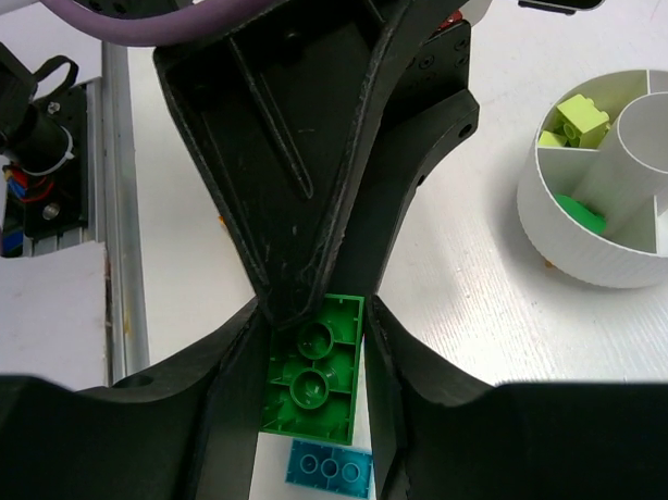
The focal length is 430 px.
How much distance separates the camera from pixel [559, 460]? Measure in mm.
Approximately 30 millimetres.
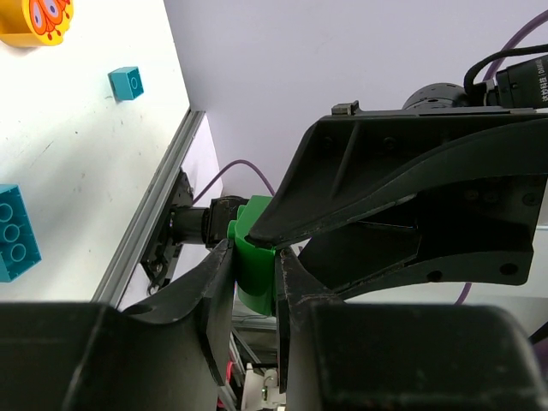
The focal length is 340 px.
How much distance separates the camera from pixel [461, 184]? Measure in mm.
Approximately 155 millimetres.
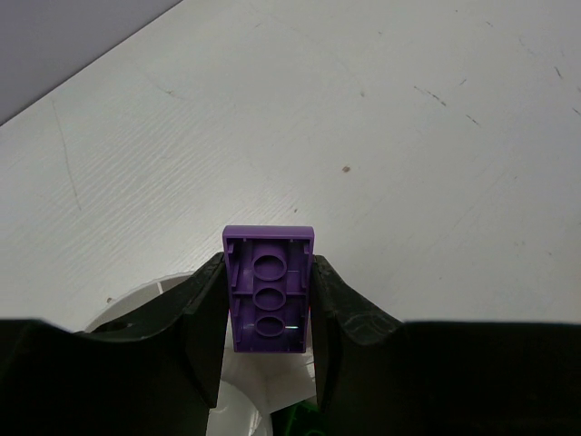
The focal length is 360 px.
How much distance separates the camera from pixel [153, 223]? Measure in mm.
Approximately 272 millimetres.
